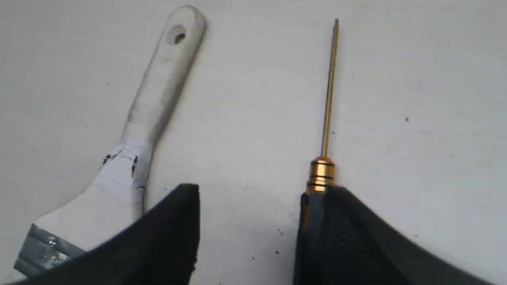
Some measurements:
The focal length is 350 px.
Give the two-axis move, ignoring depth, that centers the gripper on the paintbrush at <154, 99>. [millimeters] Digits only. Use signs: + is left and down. 66, -7
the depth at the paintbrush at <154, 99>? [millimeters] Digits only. 223
